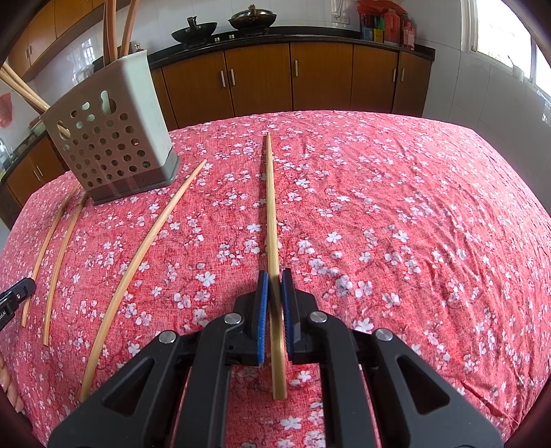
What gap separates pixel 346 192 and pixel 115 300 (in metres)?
0.209

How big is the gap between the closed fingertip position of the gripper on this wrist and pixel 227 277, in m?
0.032

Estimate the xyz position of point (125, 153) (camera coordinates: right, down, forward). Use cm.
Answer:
(-14.7, -6.9, 16.3)

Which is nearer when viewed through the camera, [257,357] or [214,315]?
[257,357]

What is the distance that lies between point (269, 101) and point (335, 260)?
129.4 centimetres

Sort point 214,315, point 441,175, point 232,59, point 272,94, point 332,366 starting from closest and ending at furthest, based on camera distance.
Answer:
point 332,366 < point 214,315 < point 441,175 < point 232,59 < point 272,94

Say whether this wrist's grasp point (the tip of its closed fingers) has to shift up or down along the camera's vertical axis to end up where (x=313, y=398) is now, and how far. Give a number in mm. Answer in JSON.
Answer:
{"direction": "down", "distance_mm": 54}

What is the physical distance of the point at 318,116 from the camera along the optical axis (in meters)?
0.292

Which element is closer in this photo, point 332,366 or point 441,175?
point 332,366

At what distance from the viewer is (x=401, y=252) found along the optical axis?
0.437ft

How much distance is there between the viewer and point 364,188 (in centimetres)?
18.0

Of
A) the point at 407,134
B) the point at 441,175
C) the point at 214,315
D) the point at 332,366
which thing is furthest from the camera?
the point at 407,134

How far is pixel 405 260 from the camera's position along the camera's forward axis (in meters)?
0.129

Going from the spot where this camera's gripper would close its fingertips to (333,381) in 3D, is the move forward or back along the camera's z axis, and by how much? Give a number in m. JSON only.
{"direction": "back", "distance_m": 0.084}

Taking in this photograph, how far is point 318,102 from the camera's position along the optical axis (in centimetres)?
120.7

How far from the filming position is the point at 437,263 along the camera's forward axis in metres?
0.123

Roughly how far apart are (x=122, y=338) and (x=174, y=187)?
15.0cm

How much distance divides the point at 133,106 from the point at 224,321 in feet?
0.587

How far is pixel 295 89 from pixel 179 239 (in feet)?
4.257

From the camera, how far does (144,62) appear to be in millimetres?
125

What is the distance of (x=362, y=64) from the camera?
1.001 meters

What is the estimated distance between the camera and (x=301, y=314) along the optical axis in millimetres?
81

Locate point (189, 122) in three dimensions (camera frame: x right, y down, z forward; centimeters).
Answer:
(-53.7, -64.2, 115.7)

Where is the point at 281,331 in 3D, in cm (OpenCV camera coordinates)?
(0.3, 5.8, 10.4)

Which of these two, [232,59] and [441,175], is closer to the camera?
[441,175]

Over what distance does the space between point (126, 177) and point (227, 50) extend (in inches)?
44.80

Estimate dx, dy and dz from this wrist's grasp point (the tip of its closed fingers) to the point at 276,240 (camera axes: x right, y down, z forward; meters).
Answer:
(0.000, -0.025, 0.018)
